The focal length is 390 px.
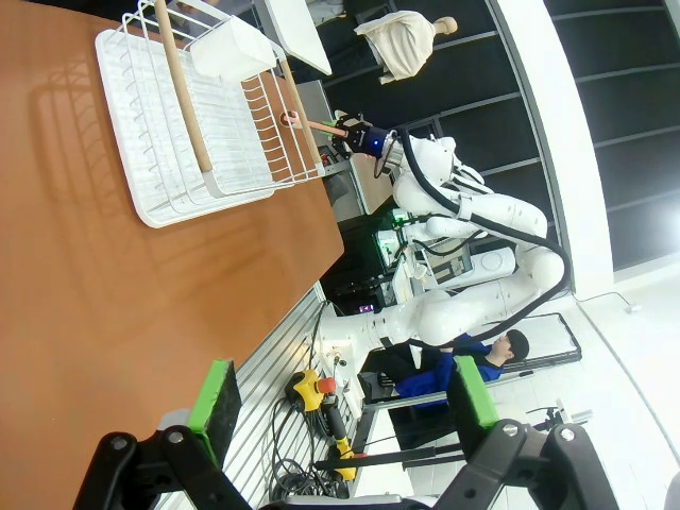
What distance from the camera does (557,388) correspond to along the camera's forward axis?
89.26 inches

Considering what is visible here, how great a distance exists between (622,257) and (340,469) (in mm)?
3525

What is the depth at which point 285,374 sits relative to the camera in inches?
33.73

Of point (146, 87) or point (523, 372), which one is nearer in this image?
point (146, 87)

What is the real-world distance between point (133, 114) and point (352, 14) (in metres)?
2.731

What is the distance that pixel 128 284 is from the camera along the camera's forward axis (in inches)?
16.35

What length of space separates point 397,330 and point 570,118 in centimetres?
290.4

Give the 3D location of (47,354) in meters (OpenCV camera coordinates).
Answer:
(-0.278, 0.089, 0.284)

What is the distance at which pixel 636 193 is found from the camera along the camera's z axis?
9.188 feet

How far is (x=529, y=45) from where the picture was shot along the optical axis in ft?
8.658

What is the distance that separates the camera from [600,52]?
8.196 ft

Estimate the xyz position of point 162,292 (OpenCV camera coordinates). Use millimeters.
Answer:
(-232, 42, 467)

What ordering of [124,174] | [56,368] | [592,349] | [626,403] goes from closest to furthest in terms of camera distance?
1. [56,368]
2. [124,174]
3. [626,403]
4. [592,349]

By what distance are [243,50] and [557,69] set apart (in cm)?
312.3

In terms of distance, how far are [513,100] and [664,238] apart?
6.768 feet

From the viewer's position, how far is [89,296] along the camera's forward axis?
35.6 centimetres

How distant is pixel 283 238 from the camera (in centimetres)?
84.5

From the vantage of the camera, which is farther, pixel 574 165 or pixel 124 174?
pixel 574 165

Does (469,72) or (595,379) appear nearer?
(595,379)

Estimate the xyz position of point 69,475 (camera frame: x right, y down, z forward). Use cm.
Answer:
(-25.4, 20.2, 25.6)

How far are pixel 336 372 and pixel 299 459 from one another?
12.51 inches

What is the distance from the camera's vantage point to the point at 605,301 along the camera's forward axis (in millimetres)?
2889

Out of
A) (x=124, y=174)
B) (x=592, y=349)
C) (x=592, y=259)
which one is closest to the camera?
(x=124, y=174)
